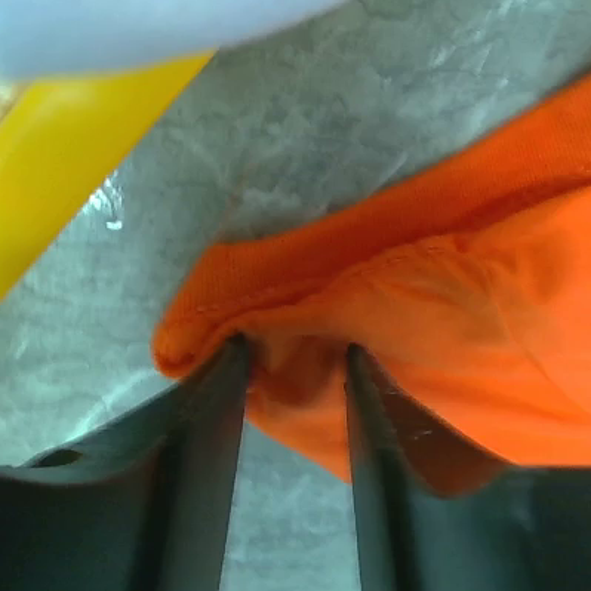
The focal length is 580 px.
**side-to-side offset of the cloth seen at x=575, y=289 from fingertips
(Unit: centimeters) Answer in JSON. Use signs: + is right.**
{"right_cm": 7.4}

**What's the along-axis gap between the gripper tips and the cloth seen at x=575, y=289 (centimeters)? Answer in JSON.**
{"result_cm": 1.7}

